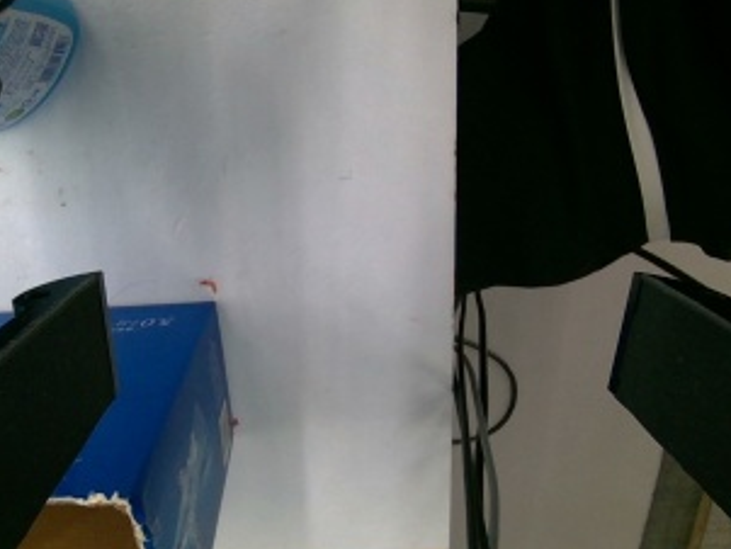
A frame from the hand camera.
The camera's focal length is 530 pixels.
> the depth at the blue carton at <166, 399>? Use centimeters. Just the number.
20.8
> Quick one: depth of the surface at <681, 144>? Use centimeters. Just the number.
38.4
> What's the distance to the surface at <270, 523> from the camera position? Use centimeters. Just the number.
36.5
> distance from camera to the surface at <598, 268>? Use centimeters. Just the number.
44.1
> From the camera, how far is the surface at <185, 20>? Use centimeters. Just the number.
26.1
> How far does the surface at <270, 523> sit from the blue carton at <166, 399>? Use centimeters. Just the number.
20.1
